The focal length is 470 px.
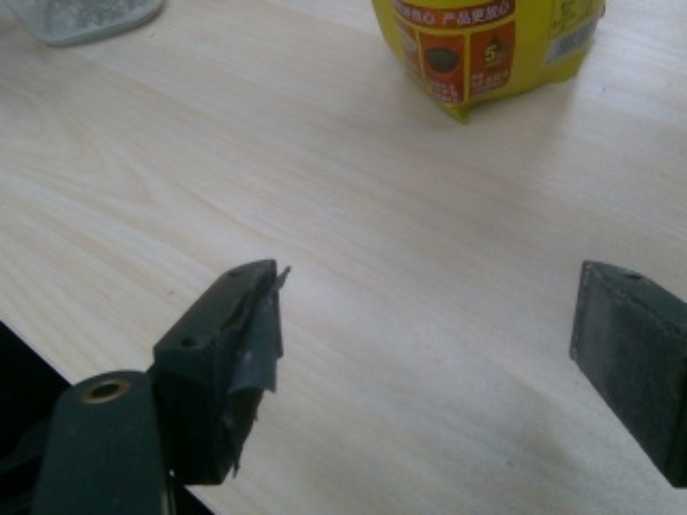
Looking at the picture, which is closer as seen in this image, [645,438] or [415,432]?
[645,438]

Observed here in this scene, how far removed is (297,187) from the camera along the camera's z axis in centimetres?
17.8

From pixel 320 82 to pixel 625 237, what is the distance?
0.464 feet

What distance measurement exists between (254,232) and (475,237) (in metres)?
0.077

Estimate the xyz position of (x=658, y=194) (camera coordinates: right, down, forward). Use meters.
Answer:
(0.107, -0.022, 0.150)

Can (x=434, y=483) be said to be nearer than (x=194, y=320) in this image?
No

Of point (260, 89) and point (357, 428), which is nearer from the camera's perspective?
point (357, 428)

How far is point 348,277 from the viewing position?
15.3cm

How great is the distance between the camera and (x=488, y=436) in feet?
0.390

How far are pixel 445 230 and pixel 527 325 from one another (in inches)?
1.65

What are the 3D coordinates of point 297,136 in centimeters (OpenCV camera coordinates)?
(-1.9, -5.0, 19.4)

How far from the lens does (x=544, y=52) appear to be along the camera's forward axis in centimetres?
16.3

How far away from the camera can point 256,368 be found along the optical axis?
0.256 feet

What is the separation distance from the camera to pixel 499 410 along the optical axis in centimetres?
12.2

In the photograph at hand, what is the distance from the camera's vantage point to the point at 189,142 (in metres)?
0.202

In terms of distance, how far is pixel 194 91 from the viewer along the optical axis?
0.222 m

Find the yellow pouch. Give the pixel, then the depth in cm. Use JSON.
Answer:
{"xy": [488, 48], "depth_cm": 15.7}

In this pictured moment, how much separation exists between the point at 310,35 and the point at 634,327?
210 millimetres
